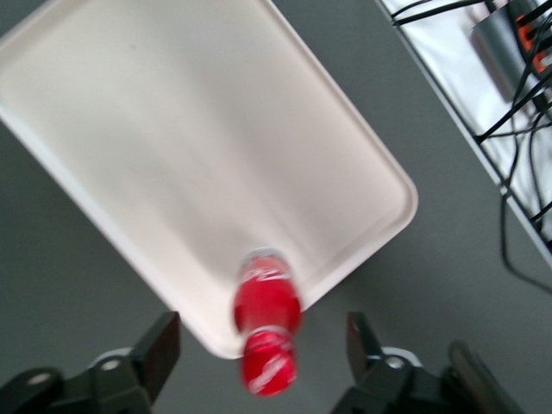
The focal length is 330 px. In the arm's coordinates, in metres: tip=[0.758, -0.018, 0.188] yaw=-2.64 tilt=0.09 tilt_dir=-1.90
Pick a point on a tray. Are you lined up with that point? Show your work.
Tray: pixel (188, 121)
Spot straight below the gripper: (259, 248)
Error right in the picture ~ -0.066 m
Error up in the picture ~ 0.127 m
Picture right, in the arm's axes = (cos(yaw), sin(yaw)) = (cos(-2.64), sin(-2.64)) = (-0.877, -0.481)
Picture up, in the arm's axes = (-sin(yaw), cos(yaw)) = (0.481, -0.877)
Move = error right * picture right + error up * picture up = -0.066 * (-0.877, -0.481) + 0.127 * (0.481, -0.877) = (0.119, -0.080) m
Target = tip + move = (0.758, -0.018) + (0.119, -0.080) = (0.877, -0.098) m
Length of the move = sqrt(0.119**2 + (-0.080)**2) = 0.143 m
Lined up (within 0.02 m)? 0.143 >= 0.02, so no
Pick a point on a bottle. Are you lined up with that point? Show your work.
Bottle: pixel (267, 305)
Spot straight below the gripper: (259, 248)
Error right in the picture ~ 0.005 m
Error up in the picture ~ -0.019 m
Picture right, in the arm's axes = (cos(yaw), sin(yaw)) = (cos(-2.64), sin(-2.64)) = (-0.877, -0.481)
Picture up, in the arm's axes = (-sin(yaw), cos(yaw)) = (0.481, -0.877)
Move = error right * picture right + error up * picture up = 0.005 * (-0.877, -0.481) + (-0.019) * (0.481, -0.877) = (-0.014, 0.014) m
Target = tip + move = (0.758, -0.018) + (-0.014, 0.014) = (0.744, -0.004) m
Length of the move = sqrt((-0.014)**2 + 0.014**2) = 0.01980 m
Lined up (within 0.02 m)? 0.01980 < 0.02, so yes
